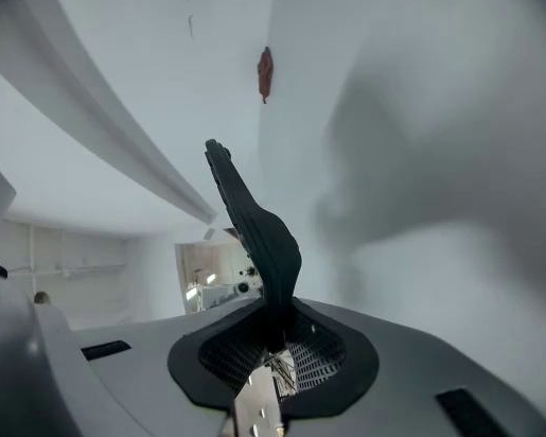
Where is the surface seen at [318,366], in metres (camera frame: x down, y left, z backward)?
(0.078, -0.024, -0.065)

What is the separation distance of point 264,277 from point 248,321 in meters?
0.026

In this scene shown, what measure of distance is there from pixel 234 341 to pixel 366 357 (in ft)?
0.199

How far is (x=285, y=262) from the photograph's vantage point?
9.0cm

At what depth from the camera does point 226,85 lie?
0.448 metres

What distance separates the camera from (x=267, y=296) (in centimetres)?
8.7

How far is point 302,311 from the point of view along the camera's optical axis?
81 mm

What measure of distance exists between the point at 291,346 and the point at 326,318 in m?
0.038

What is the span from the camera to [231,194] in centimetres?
9.6

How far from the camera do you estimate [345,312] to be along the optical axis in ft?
0.253

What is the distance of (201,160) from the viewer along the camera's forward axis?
855 mm

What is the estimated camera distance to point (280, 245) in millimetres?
93

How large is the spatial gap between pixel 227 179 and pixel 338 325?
103 millimetres

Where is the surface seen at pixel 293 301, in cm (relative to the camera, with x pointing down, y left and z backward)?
(5.0, -1.2, -9.0)

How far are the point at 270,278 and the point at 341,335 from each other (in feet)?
0.150

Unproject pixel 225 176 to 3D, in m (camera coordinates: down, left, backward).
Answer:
(-0.027, 0.031, -0.099)

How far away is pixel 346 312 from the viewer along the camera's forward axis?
0.253 ft
